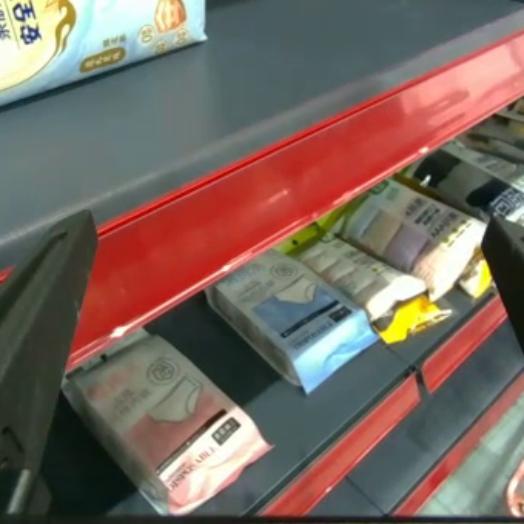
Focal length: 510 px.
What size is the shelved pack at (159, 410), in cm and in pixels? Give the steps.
Real size: about 19.0 cm
Edge pixels: (114, 355), (222, 487)
Apparent size = sqrt((222 - 114)^2 + (487 - 355)^2) = 171 px
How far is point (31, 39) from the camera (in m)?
0.22
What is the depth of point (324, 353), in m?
0.59
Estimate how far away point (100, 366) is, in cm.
57.1
